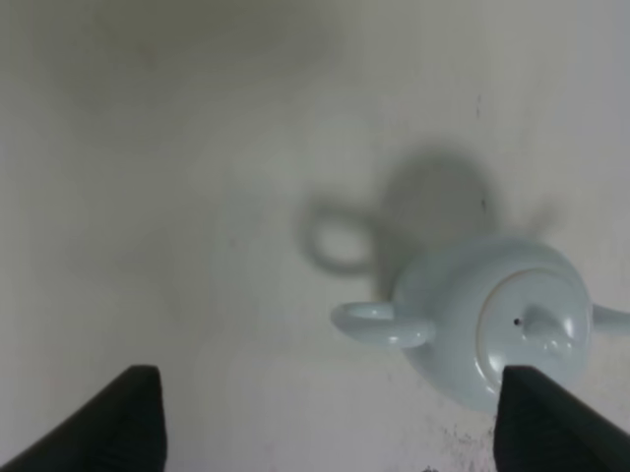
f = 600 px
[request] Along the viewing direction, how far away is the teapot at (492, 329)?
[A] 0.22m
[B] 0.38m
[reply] A
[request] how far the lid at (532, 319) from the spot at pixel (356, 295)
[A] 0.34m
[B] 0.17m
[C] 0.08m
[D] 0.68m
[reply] C
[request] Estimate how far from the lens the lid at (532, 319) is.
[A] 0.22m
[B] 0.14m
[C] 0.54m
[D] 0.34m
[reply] A
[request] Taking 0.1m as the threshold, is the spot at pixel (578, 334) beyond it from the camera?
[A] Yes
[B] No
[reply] A
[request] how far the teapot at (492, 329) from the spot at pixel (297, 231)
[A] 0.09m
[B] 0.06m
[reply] A
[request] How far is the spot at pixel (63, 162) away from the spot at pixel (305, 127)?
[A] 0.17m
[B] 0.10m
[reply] B
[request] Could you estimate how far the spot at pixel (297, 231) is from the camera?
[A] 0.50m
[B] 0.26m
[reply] B
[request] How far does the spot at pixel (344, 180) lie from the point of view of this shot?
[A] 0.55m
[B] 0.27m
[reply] B
